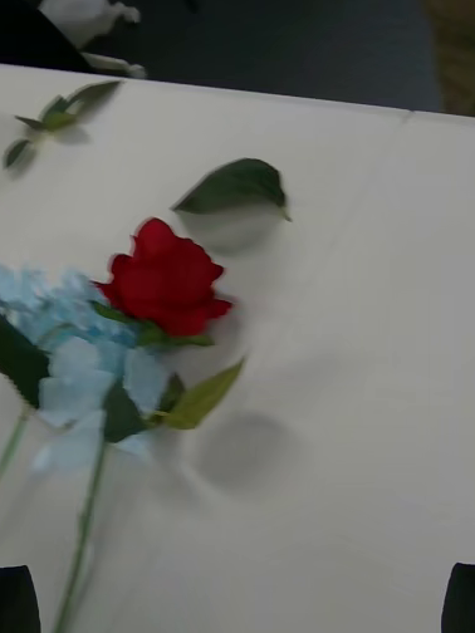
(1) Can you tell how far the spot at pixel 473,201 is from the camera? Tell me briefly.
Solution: About 33.0 centimeters from the camera.
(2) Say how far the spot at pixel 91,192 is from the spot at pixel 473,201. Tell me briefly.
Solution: Roughly 34.6 centimeters.
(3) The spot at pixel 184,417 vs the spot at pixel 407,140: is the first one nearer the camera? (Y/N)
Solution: Y.
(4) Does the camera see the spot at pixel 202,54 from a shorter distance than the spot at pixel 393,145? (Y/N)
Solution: N.
